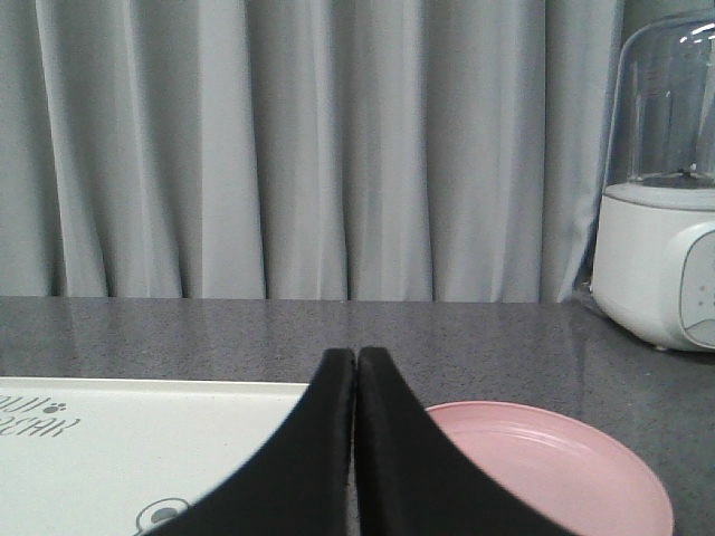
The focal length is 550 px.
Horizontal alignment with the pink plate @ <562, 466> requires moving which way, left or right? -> Right
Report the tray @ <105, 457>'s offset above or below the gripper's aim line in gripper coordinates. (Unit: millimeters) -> Down by 244 mm
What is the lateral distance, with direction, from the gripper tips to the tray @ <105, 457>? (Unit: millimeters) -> Left by 198 mm
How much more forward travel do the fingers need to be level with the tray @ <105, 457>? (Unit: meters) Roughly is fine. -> 0.26 m
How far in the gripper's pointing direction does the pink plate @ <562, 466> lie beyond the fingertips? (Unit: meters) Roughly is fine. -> 0.23 m
